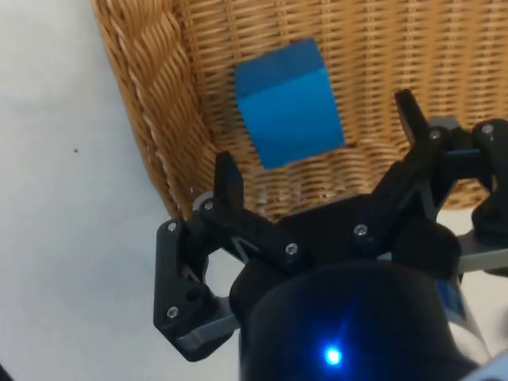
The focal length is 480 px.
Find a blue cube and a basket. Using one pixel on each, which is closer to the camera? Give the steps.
Blue cube: at (284, 94), depth ≈ 25.8 cm
Basket: at (175, 51), depth ≈ 28.6 cm
Depths: 25.8 < 28.6
Closer: blue cube
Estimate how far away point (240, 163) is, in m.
0.342
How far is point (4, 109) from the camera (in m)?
0.327
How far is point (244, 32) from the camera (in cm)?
28.8
